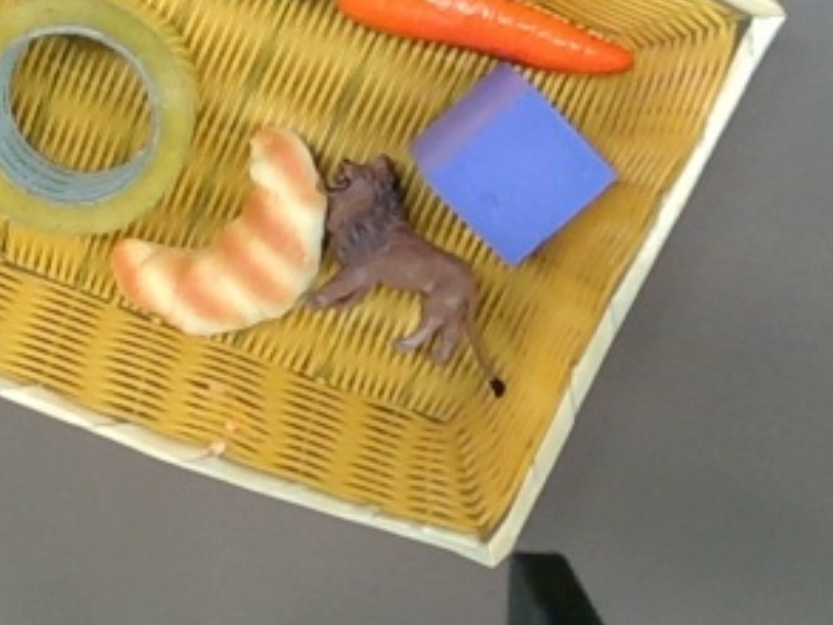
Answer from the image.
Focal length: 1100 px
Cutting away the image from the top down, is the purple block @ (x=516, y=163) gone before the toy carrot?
No
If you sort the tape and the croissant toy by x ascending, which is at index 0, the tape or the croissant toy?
The tape
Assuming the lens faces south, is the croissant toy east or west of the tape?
West
